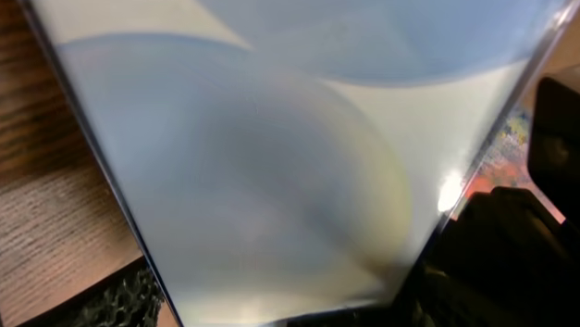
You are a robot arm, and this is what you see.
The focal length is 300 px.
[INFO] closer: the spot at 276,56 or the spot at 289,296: The spot at 276,56
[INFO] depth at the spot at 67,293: 11.8 cm
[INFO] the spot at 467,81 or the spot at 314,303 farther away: The spot at 314,303
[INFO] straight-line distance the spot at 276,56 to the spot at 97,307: 6.4 cm
